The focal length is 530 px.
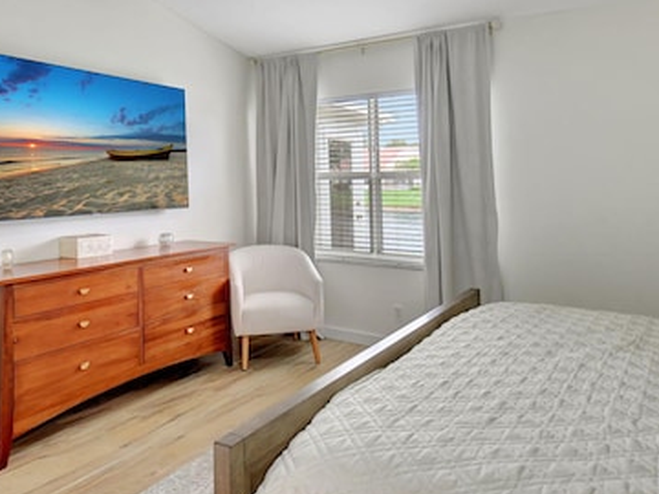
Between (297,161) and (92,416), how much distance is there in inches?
91.3

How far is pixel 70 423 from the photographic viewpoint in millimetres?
2910

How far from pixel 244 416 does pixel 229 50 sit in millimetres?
2881

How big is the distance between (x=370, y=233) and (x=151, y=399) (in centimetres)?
197

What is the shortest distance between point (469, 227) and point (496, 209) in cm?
22

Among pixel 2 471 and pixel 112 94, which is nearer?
pixel 2 471

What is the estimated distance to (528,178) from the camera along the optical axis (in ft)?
11.5

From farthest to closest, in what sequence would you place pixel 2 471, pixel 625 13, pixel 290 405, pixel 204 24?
pixel 204 24
pixel 625 13
pixel 2 471
pixel 290 405

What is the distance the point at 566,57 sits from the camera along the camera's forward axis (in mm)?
3304

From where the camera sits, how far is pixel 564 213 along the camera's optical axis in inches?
135

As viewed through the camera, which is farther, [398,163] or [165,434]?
[398,163]

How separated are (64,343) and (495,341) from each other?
6.81 ft

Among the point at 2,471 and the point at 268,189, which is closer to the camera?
the point at 2,471

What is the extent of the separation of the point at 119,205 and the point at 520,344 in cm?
260

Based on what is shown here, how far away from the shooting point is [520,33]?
3431 mm

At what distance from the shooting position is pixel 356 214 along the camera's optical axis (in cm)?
425

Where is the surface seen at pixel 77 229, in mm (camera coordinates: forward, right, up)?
(3275, -1549, 116)

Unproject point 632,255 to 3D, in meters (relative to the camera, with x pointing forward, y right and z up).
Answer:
(3.25, 1.82, -0.04)

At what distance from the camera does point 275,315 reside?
3658 millimetres

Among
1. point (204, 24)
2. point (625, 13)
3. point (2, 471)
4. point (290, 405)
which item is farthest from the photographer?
point (204, 24)

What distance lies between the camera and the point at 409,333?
2.12m

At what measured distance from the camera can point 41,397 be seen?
263 centimetres

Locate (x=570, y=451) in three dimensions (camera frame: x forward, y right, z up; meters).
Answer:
(1.26, 0.55, -0.46)
